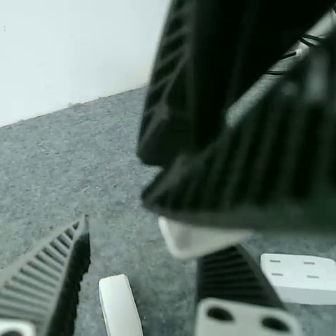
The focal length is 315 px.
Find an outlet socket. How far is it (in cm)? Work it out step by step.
Position in the image: (303, 279)
Opposite edges: (302, 304), (305, 255)
Size in the image = √((305 − 302)² + (304 − 255)²) = 49 px
Actual size ≈ 3.4 cm
Distance from the camera = focal length × actual size / size in the image = 315 × 3.4 / 49 = 21.9 cm
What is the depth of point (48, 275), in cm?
9.1
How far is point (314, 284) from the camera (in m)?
0.216
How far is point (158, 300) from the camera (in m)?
0.238
